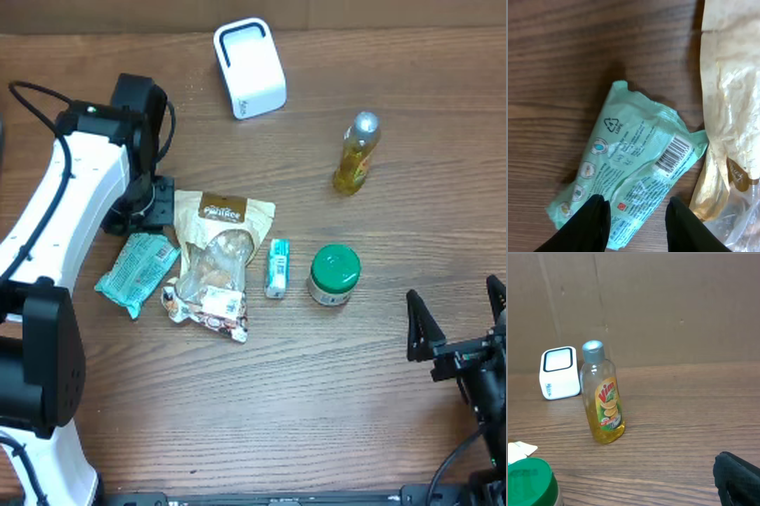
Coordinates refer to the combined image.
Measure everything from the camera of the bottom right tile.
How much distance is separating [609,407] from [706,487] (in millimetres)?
164

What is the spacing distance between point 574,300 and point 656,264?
21.9cm

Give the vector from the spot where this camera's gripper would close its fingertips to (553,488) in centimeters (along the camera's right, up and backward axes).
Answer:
(-6.7, -7.2, -12.0)

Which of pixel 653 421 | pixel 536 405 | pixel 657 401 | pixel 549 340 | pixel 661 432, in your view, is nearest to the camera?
pixel 661 432

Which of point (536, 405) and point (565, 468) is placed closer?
point (565, 468)

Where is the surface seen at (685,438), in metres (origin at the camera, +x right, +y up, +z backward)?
(0.079, -0.091, -0.366)

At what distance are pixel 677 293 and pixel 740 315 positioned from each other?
0.493ft

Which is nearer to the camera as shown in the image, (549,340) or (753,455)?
(753,455)

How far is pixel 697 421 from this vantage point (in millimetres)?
401

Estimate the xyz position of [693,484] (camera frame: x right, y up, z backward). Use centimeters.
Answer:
(7.2, -13.0, -29.2)

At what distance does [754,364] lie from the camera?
573mm

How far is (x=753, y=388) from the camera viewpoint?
0.478 m

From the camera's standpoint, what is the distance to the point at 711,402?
1.472ft

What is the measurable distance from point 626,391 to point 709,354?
0.238 m

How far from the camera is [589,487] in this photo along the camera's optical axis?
29.7 centimetres

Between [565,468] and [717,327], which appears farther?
[717,327]

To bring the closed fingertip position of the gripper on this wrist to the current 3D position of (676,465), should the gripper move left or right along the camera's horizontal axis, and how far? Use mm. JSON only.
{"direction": "right", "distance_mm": 69}

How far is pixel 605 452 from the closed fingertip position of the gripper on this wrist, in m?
0.272

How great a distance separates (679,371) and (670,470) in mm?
311

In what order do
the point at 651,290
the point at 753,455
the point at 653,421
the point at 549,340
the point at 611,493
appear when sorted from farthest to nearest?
the point at 549,340 > the point at 651,290 > the point at 653,421 > the point at 753,455 > the point at 611,493

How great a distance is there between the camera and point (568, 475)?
31.6cm

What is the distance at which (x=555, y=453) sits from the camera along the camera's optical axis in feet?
1.175

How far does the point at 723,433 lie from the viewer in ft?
1.211

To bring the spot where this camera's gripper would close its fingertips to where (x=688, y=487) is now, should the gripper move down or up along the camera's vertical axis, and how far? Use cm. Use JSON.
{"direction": "down", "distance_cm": 9.8}

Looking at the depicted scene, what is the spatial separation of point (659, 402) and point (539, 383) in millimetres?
346

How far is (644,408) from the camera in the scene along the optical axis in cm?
45.2

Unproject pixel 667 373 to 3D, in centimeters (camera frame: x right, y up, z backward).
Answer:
(8.0, 1.7, -58.1)
